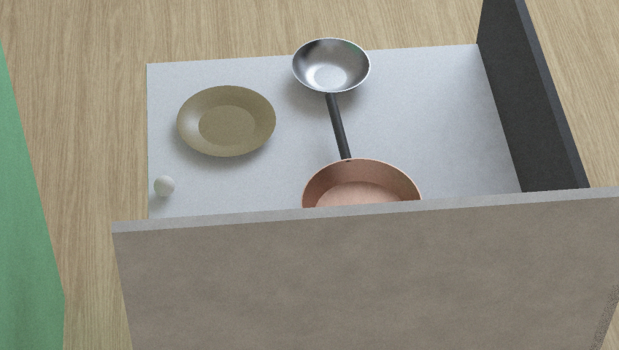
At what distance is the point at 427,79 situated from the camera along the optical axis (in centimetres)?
253.4

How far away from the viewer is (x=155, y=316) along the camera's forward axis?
174.9 centimetres

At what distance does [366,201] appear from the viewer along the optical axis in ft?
7.519

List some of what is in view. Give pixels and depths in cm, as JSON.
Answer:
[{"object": "ball", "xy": [164, 186], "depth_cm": 226.6}]

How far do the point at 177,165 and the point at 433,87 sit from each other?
23.54 inches

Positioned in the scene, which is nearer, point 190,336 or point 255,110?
point 190,336

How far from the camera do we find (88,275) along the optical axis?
3249 millimetres

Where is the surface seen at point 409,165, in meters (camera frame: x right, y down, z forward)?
(0.206, -0.019, 2.363)

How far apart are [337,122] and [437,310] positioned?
0.646m

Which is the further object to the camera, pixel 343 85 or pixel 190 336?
pixel 343 85

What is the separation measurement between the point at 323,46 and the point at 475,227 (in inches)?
38.94

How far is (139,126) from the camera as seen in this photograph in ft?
11.944

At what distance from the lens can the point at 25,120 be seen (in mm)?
3650

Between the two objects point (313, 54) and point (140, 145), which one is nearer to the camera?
point (313, 54)

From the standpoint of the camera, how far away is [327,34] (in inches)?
155.31

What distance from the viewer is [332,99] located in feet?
7.827

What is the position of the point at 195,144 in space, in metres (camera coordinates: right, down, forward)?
(-0.237, -0.063, 2.371)

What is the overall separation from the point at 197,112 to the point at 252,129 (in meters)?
0.126
